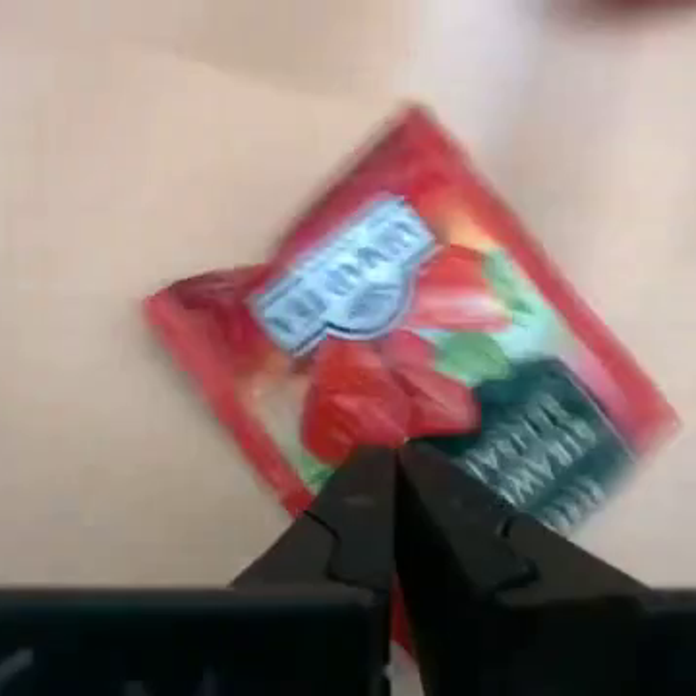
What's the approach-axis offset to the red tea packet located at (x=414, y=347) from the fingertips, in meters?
0.007 m

